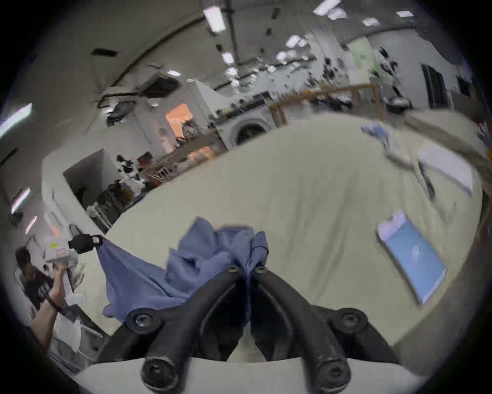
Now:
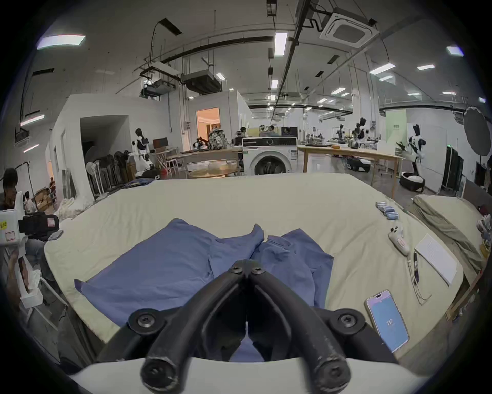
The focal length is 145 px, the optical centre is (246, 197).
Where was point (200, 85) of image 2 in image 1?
[158, 90]
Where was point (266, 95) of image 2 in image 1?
[225, 71]
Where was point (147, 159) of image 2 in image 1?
[138, 179]
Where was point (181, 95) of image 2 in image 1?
[145, 107]
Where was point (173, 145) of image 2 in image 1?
[157, 155]
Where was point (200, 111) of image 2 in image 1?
[168, 113]
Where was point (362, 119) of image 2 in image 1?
[326, 59]
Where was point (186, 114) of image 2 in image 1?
[157, 122]
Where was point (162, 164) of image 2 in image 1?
[154, 176]
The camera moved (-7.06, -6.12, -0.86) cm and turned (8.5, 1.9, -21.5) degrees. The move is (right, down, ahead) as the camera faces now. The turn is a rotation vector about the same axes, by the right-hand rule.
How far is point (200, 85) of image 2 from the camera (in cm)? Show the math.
Same point in image 1: (158, 90)
Lens distortion: too large to triangulate
Depth by eye ≈ 444.8 cm
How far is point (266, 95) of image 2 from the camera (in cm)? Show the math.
Same point in image 1: (225, 71)
Lens distortion: too large to triangulate
Depth by eye ≈ 730.5 cm
